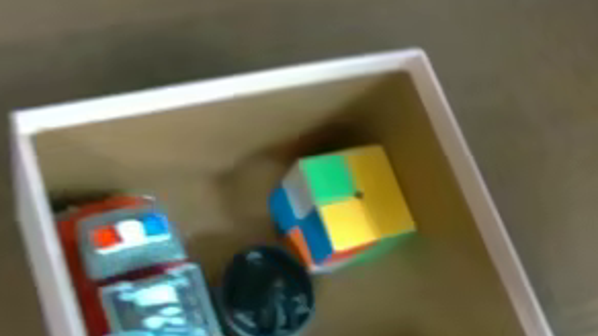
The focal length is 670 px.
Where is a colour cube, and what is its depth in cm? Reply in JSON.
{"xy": [340, 210], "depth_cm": 32.6}
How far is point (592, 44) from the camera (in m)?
0.492
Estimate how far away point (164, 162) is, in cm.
32.5
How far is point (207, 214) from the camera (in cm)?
36.0
